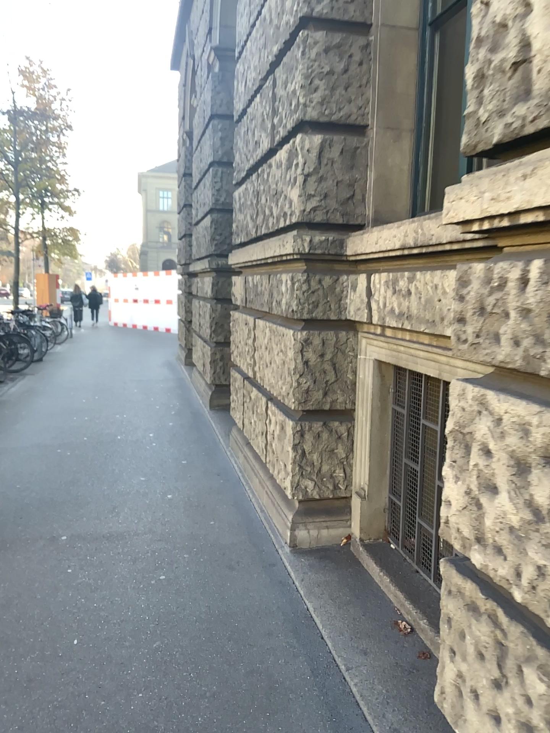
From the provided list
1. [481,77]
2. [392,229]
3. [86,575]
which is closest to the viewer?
[481,77]

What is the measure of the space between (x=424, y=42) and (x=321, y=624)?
2901 millimetres

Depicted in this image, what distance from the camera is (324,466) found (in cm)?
341

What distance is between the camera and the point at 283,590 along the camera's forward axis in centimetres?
301

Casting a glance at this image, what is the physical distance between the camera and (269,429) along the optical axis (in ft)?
12.8

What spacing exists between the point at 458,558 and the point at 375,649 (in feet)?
3.56

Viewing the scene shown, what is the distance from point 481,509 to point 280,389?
2.28m

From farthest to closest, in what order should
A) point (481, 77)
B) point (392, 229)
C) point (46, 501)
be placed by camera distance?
point (46, 501) > point (392, 229) > point (481, 77)

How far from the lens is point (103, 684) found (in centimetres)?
232

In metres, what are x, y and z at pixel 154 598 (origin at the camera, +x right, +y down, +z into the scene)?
(-0.57, 1.16, 2.94)

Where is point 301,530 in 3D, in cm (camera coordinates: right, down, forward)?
(15, 98, 348)

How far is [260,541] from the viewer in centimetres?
362

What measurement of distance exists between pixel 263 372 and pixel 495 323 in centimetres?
268

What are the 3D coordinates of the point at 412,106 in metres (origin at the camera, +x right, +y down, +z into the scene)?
(0.73, -1.32, 3.20)

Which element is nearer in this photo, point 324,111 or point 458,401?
point 458,401

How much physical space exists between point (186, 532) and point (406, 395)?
5.37 ft

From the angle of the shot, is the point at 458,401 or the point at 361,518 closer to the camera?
the point at 458,401

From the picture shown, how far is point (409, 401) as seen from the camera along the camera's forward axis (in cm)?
306

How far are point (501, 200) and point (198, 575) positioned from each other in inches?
98.9

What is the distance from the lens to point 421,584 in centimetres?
284

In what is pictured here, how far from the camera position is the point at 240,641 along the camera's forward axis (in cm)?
259

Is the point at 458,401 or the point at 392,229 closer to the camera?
the point at 458,401

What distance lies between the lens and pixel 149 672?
2.39m
